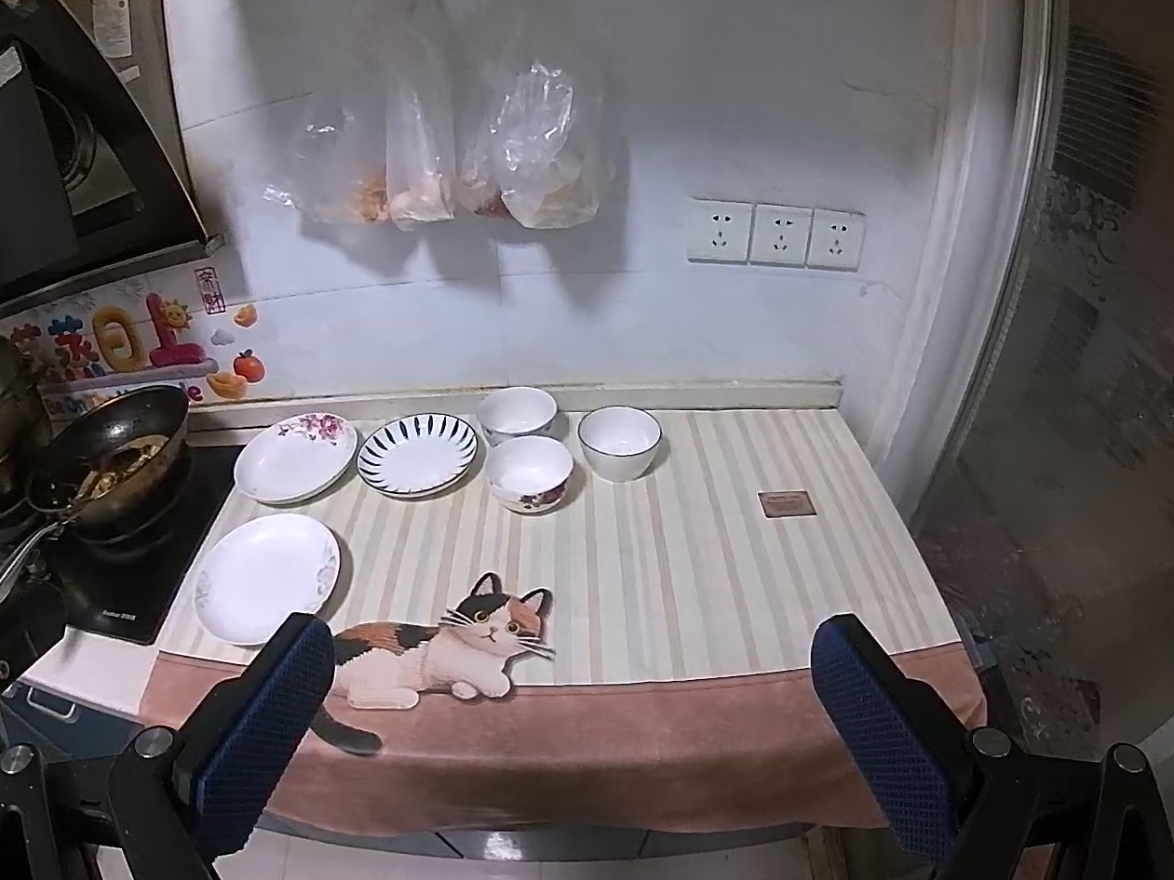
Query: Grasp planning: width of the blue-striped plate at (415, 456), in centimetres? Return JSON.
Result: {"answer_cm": 19.0}
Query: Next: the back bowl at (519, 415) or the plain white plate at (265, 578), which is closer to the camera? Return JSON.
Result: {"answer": "plain white plate"}
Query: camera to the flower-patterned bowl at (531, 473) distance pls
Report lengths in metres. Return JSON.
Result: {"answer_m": 0.788}
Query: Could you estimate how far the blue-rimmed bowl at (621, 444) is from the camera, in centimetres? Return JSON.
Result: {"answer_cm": 82.9}
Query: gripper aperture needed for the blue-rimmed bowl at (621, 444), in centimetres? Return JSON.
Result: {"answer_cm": 11.2}
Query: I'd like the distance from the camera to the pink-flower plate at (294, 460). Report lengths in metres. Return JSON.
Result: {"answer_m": 0.851}
